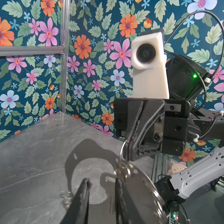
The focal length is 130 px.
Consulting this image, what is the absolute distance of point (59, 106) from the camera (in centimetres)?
92.6

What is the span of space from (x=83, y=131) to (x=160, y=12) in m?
0.683

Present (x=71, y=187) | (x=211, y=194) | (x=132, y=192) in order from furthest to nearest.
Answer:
(x=211, y=194) > (x=71, y=187) > (x=132, y=192)

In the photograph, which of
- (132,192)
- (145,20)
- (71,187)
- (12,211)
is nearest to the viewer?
(132,192)

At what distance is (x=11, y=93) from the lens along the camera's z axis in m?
0.570

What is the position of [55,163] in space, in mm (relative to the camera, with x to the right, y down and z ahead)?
(-264, 224, 558)

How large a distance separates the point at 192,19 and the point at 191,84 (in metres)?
0.451

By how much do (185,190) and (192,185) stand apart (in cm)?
2.6

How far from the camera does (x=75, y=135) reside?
736 mm

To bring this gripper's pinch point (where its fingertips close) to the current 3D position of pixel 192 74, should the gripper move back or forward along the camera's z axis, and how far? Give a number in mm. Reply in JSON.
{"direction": "forward", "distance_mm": 123}

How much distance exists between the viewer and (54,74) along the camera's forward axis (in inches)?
30.86

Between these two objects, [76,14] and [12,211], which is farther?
[76,14]

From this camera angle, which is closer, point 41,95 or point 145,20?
point 145,20

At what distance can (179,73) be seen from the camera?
220mm

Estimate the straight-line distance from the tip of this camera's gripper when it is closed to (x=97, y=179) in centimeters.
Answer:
51.5

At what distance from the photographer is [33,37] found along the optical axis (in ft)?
1.889

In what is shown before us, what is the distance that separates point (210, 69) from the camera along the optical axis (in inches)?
21.73

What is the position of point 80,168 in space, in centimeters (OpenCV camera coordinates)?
(-14.9, 24.6, 57.3)

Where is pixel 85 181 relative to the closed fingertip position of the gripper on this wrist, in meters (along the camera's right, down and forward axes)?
(-0.011, -0.008, -0.010)

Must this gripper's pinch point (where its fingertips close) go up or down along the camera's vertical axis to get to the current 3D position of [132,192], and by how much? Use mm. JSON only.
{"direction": "down", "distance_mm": 22}

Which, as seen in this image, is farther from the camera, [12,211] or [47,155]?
[47,155]

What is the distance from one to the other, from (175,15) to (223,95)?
1.216 feet

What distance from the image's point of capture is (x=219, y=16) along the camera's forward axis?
48.7 centimetres

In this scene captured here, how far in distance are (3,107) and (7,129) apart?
4.64 inches

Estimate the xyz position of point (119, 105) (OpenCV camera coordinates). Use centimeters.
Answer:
(0.9, -0.8, 18.9)

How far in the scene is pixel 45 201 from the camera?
43.1 centimetres

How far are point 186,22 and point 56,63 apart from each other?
0.693m
